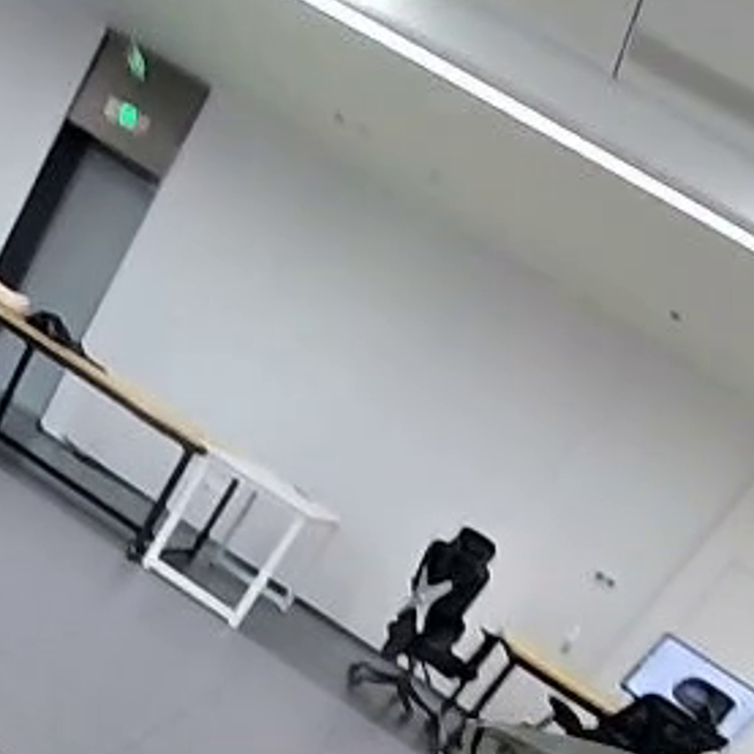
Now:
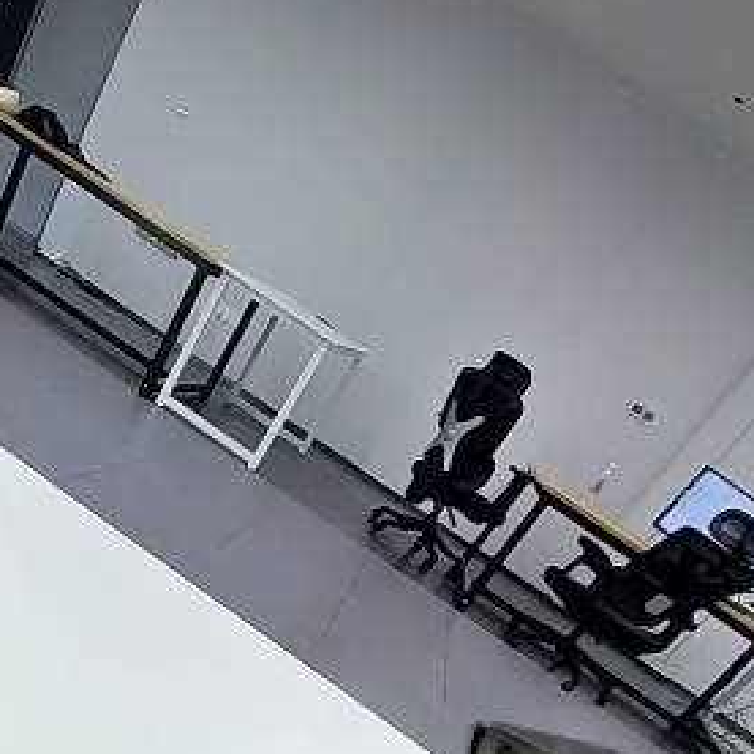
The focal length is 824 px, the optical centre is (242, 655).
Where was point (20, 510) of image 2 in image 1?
out of view
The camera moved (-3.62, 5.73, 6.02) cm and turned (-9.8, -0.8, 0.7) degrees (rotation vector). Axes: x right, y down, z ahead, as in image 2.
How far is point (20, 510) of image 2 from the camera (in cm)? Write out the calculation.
Match in image 1: out of view, so can't triangulate
Estimated depth ≈ 41.5 cm
